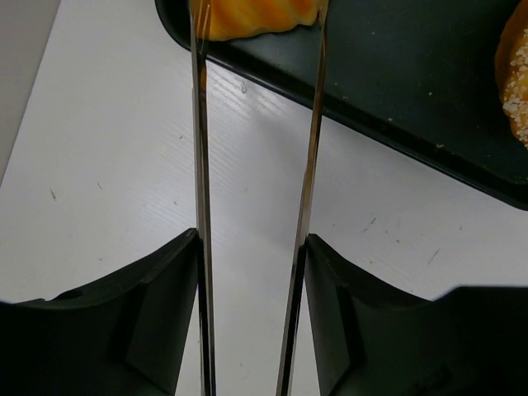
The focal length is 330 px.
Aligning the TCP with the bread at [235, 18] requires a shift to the left.
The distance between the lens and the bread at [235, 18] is 21.4 cm.
